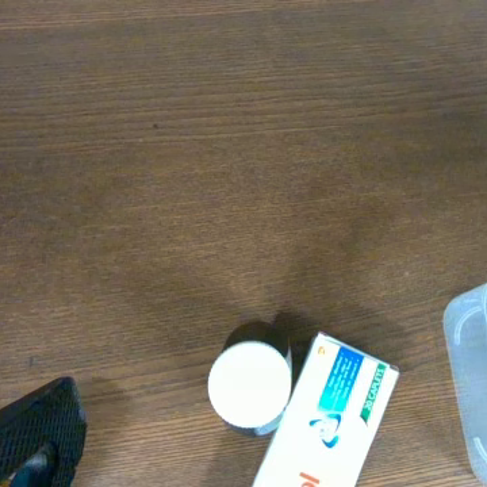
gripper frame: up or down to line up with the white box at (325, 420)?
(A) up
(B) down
B
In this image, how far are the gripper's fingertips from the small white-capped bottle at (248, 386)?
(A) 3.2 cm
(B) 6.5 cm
B
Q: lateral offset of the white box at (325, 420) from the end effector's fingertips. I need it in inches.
Right by 0.6 in
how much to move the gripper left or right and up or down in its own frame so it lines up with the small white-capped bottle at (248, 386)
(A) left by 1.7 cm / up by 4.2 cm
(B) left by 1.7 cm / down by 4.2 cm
B
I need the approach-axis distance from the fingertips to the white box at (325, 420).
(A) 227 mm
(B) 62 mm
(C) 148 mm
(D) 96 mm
D
